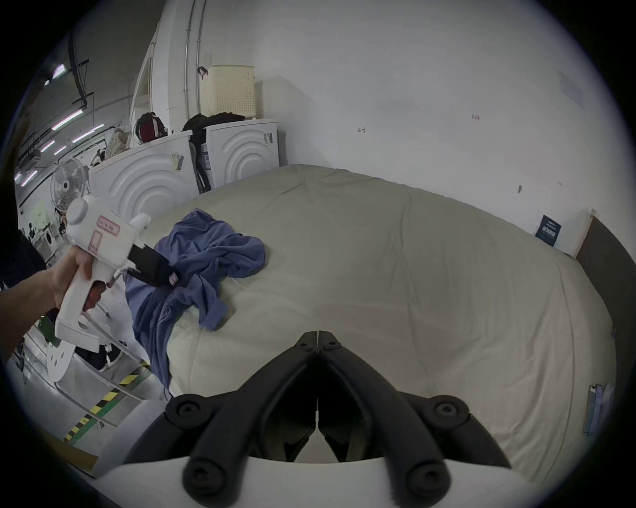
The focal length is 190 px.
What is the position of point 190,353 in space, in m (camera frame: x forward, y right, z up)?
(0.208, -0.185, -0.144)

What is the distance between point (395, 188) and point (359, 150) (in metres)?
0.427

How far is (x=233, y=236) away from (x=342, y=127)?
1.045m

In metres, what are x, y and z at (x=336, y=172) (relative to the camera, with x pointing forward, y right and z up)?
(0.988, 0.100, 0.459)

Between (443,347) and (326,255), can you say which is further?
(326,255)

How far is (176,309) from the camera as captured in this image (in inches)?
10.00

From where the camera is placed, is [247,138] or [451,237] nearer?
[451,237]

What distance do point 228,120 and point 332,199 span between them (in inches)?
34.32

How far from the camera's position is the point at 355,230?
0.467 metres

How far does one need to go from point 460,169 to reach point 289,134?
3.923 ft

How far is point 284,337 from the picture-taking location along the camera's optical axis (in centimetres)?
24.3

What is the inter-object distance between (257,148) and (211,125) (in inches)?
14.80

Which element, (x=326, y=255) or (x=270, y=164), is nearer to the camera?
(x=326, y=255)

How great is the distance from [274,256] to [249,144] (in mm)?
1002

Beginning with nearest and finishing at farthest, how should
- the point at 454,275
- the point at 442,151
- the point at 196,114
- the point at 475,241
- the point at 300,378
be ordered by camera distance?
the point at 300,378 → the point at 454,275 → the point at 475,241 → the point at 442,151 → the point at 196,114

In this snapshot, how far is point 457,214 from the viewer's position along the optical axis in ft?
1.949

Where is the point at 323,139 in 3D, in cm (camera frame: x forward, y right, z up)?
(113.0, 3.6, 78.2)

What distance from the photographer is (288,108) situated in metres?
1.129

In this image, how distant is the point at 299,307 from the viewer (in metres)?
0.286

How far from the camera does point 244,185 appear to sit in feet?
2.641

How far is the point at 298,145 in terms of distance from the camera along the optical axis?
1260 mm

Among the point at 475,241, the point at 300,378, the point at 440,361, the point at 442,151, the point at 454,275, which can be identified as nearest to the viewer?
the point at 300,378

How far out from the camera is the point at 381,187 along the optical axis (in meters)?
0.785
